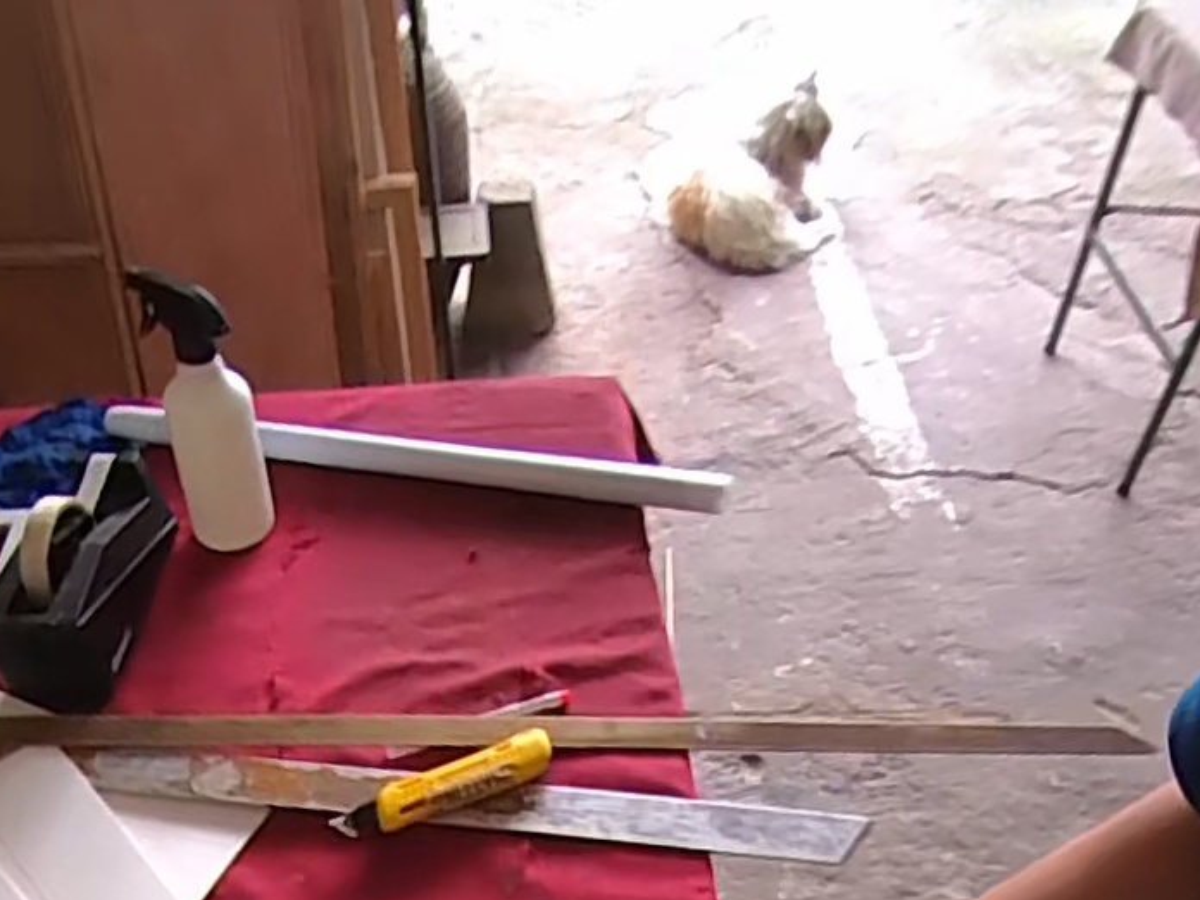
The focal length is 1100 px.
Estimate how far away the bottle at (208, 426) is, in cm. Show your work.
Edge pixels: (164, 272), (236, 553)
Actual size: about 23.5 cm
Size in pixels = sqrt((236 - 164)^2 + (553 - 272)^2) = 290 px
Distance from the camera = focal length * actual size / size in pixels = 1100 * 23.5 / 290 = 89.1 cm
